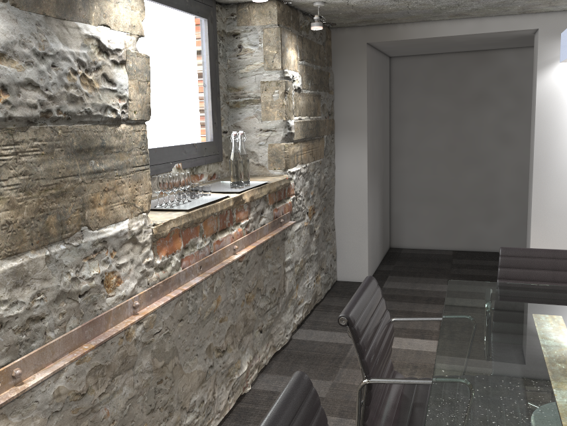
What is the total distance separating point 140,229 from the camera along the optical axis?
2110 millimetres

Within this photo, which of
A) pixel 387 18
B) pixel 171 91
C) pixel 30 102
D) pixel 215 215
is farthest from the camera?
pixel 387 18

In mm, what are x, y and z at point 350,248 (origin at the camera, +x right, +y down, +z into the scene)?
(579, 308, 5103)

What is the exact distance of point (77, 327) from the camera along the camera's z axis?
175 cm

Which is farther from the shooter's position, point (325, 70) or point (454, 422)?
point (325, 70)

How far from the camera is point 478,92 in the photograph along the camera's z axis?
5.85 m

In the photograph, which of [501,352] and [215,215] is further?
[215,215]

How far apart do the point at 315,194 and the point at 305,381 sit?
305cm

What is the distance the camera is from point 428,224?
621cm

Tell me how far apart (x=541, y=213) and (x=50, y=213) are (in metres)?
3.95

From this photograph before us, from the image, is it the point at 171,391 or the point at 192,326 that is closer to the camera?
the point at 171,391

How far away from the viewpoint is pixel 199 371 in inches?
102

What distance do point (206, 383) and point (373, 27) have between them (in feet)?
10.7

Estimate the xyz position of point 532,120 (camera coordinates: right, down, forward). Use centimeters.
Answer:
(200, -74, 472)

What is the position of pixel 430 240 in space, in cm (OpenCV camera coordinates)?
(156, 29, 624)

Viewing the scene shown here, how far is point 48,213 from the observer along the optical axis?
1.66m

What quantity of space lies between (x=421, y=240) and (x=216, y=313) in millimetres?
3941

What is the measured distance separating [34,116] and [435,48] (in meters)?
4.52

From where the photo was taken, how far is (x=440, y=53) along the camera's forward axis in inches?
232

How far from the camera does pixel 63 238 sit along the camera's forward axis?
5.65ft

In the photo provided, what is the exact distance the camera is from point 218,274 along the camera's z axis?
2754 mm

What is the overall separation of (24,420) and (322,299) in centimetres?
323

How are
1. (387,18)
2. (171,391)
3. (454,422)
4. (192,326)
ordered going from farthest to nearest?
(387,18), (192,326), (171,391), (454,422)
